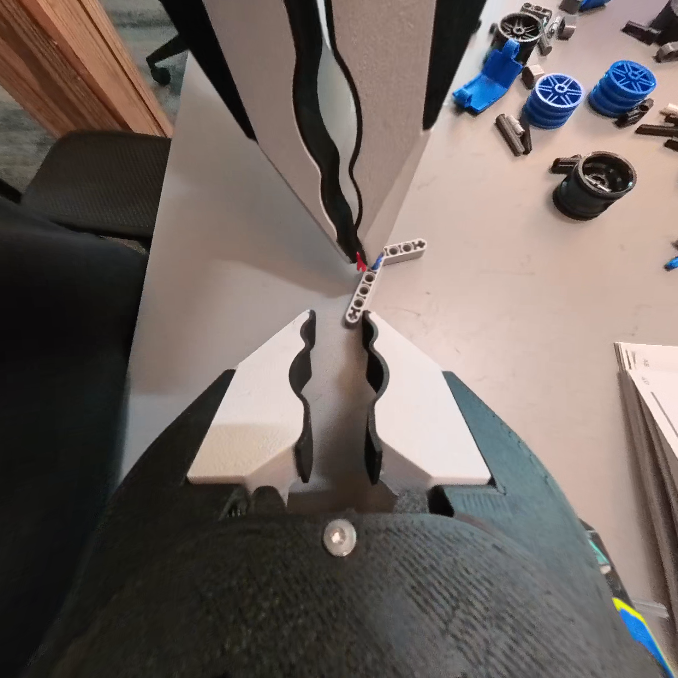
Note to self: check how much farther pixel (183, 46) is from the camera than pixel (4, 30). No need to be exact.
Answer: 70 cm.
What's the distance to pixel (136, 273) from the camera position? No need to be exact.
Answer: 17 cm.
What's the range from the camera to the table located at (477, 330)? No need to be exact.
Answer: 15 cm.
